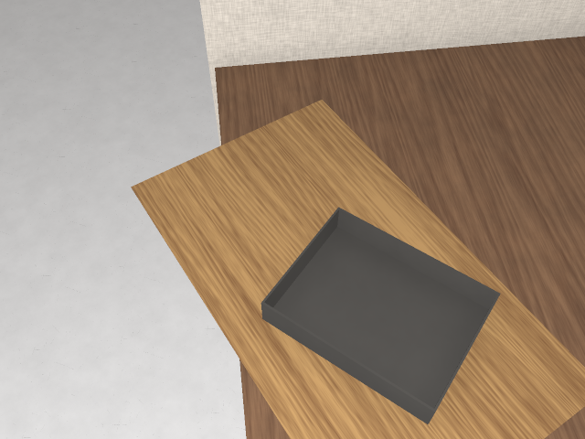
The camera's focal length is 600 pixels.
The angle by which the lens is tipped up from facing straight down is 36 degrees.
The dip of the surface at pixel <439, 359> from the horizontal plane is 0 degrees.
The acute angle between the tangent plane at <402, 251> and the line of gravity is 0 degrees.
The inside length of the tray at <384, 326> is 22.2cm.
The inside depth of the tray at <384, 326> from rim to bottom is 3.9cm.
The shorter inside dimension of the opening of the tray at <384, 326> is 16.7cm.
